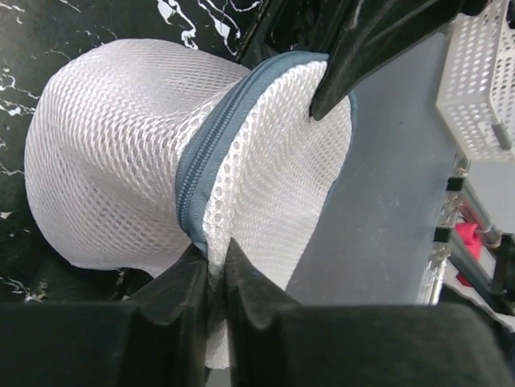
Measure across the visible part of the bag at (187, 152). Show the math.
Real size ≈ 17.1 cm
Edge pixels: (68, 64), (307, 240)
Apparent size = √((307 - 68)² + (240 - 64)²) = 297 px
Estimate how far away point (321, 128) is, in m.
0.178
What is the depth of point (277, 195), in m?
0.174
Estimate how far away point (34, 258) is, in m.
0.244
